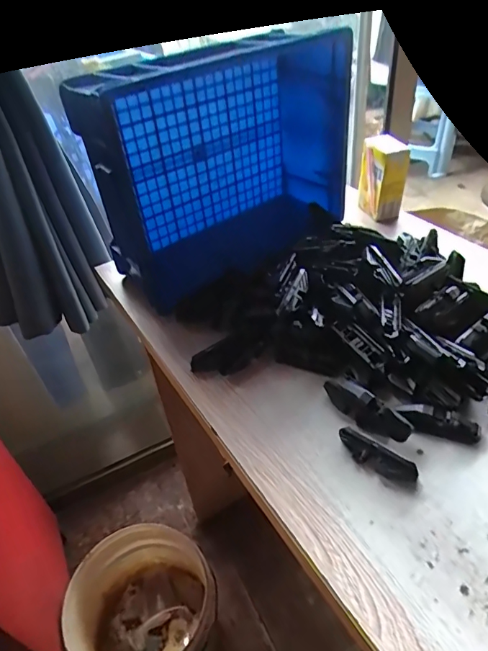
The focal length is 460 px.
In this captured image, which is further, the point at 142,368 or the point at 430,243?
the point at 142,368

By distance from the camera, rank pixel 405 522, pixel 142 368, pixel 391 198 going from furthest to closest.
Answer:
1. pixel 142 368
2. pixel 391 198
3. pixel 405 522

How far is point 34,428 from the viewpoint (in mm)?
1301

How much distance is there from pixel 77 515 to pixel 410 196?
2214mm

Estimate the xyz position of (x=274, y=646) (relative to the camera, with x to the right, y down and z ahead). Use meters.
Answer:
(0.066, 0.688, 0.983)

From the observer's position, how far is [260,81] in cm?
66.2

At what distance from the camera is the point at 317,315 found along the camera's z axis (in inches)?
19.00

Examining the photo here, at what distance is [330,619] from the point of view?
97.4 centimetres

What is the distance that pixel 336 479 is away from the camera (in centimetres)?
40.1

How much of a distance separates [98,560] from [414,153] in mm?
2493

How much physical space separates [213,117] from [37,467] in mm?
1143

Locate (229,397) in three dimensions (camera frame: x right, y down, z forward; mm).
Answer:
(-16, 77, 490)

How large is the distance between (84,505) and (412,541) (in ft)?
3.43

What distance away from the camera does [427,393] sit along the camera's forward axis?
0.44 m

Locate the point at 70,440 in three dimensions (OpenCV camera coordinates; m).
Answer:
(-0.507, 0.336, 1.342)

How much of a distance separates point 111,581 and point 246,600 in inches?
12.07

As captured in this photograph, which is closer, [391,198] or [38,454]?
[391,198]

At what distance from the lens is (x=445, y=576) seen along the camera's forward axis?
0.33m

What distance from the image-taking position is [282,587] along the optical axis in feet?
3.35

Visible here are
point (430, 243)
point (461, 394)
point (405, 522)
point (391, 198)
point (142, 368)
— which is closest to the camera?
point (405, 522)

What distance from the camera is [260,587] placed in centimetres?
103.8

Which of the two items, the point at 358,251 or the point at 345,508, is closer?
the point at 345,508

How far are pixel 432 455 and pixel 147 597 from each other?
0.85 metres
